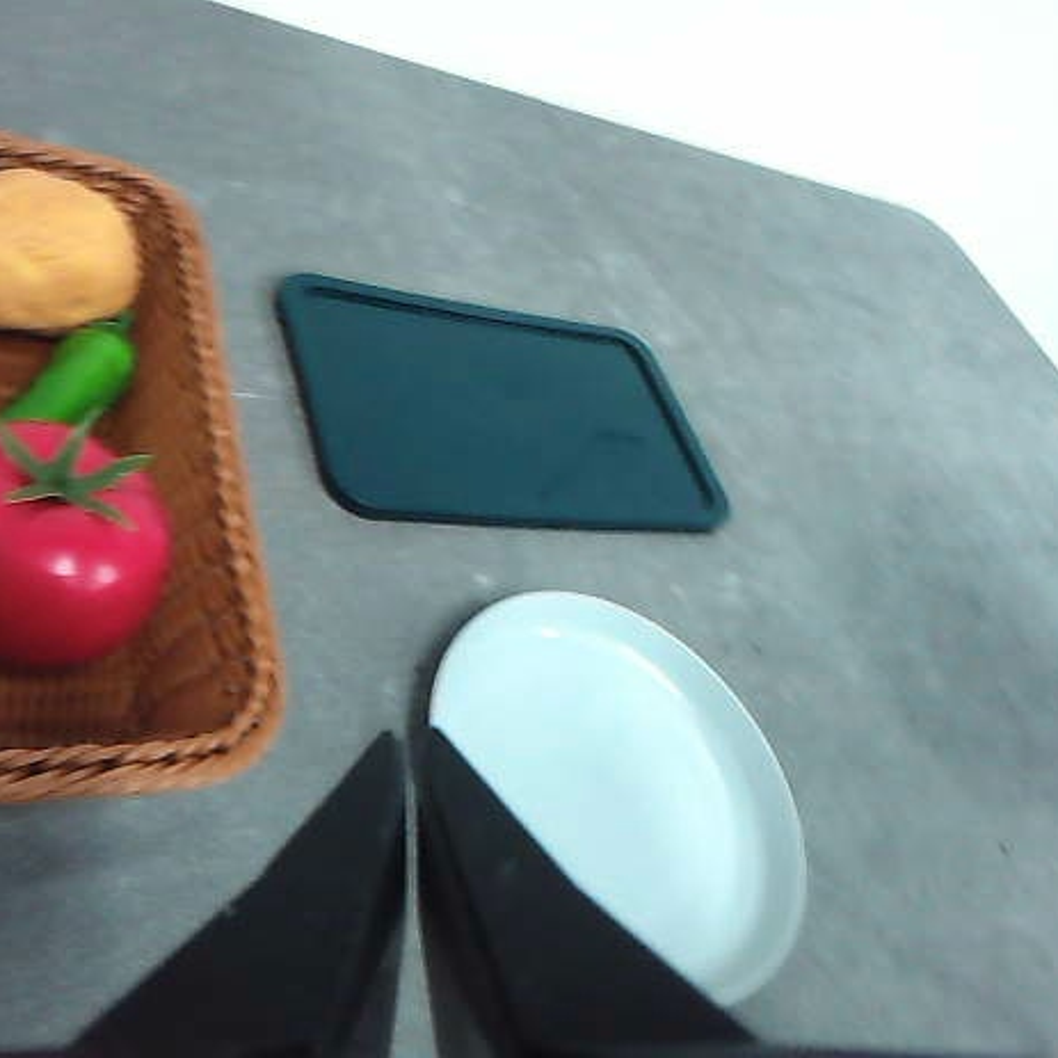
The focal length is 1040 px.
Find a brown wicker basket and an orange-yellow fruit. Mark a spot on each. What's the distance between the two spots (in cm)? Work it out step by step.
Brown wicker basket: at (222, 533), depth ≈ 37.6 cm
Orange-yellow fruit: at (19, 250), depth ≈ 40.5 cm
Gap in the image plane ≈ 13.8 cm
Depth gap = 40.5 - 37.6 = 2.9 cm
Distance = sqrt(gap in the image plane^2 + depth gap^2) = sqrt(13.8^2 + 2.9^2) = 14.1 cm
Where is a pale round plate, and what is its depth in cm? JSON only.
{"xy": [636, 784], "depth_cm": 46.9}
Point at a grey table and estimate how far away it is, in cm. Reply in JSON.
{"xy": [853, 327], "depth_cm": 88.7}
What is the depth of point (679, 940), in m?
0.429
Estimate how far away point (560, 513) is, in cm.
55.8
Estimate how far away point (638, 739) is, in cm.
48.6
